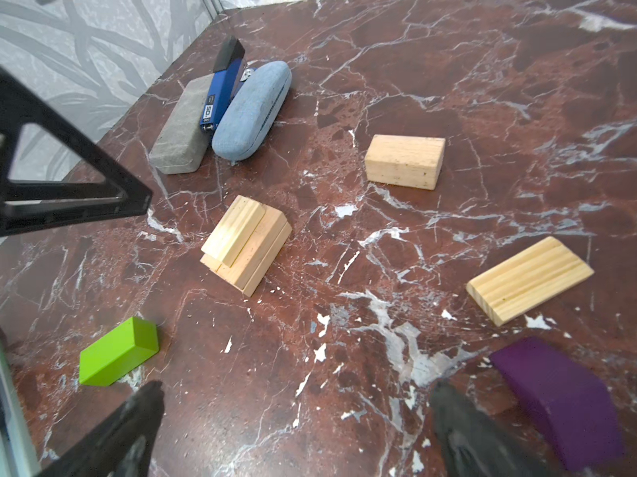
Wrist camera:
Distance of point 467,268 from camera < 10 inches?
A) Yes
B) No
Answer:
A
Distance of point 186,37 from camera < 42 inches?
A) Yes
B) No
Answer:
A
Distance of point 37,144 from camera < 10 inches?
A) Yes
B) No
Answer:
B
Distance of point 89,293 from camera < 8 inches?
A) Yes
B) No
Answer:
B
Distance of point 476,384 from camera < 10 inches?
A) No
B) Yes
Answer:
B
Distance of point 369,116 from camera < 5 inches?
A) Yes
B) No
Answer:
B
